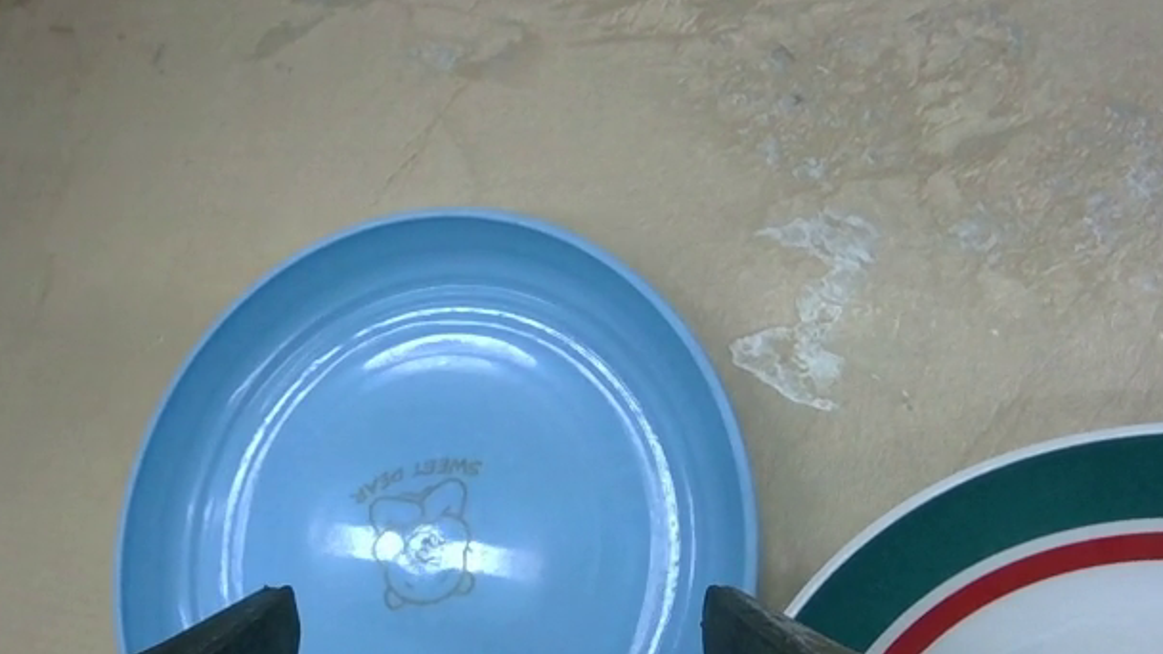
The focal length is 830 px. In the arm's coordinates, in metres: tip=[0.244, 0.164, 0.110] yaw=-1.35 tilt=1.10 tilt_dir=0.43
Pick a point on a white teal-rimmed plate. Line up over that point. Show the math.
White teal-rimmed plate: pixel (1135, 601)
Where the gripper would land: (625, 631)
Offset right in the picture ≈ 0.117 m
Offset up in the picture ≈ 0.001 m
Picture right, in the arm's axes = (cos(yaw), sin(yaw)) = (cos(-1.35), sin(-1.35)) = (0.219, -0.976)
Picture up, in the arm's axes = (-sin(yaw), cos(yaw)) = (0.976, 0.219)
Move = offset right · picture right + offset up · picture up = 0.117 · (0.219, -0.976) + 0.001 · (0.976, 0.219) = (0.027, -0.114) m
Target = tip + move = (0.244, 0.164) + (0.027, -0.114) = (0.271, 0.050) m
Length of the move = √(0.027² + (-0.114)²) = 0.117 m
Lined up already (within 0.02 m)? 0.117 ≥ 0.02, so no
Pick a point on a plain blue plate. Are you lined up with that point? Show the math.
Plain blue plate: pixel (446, 486)
Where the gripper would land: (625, 631)
Offset right in the picture ≈ -0.053 m
Offset up in the picture ≈ 0.045 m
Picture right, in the arm's axes = (cos(yaw), sin(yaw)) = (cos(-1.35), sin(-1.35)) = (0.219, -0.976)
Picture up, in the arm's axes = (-sin(yaw), cos(yaw)) = (0.976, 0.219)
Move = offset right · picture right + offset up · picture up = -0.053 · (0.219, -0.976) + 0.045 · (0.976, 0.219) = (0.032, 0.062) m
Target = tip + move = (0.244, 0.164) + (0.032, 0.062) = (0.276, 0.226) m
Length of the move = √(0.032² + 0.062²) = 0.070 m
Lined up (within 0.02 m)? 0.070 ≥ 0.02, so no
